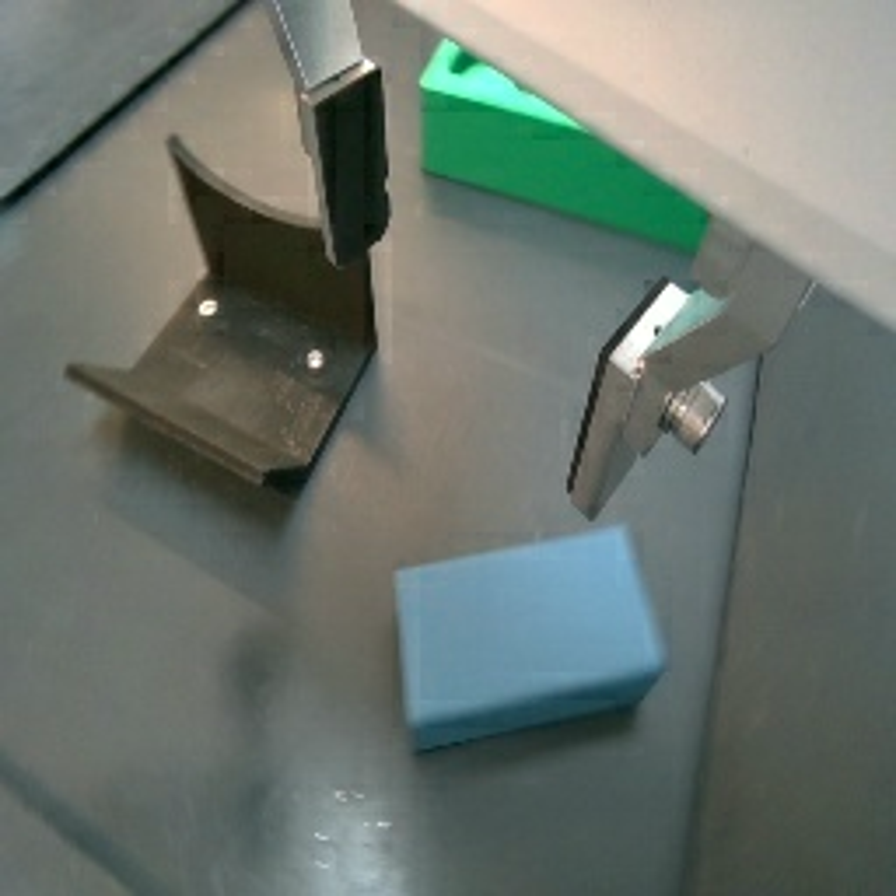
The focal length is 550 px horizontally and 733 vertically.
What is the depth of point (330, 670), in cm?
24.1
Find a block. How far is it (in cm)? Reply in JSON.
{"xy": [540, 631], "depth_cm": 21.7}
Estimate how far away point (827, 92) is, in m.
0.056
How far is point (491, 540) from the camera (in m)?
0.269
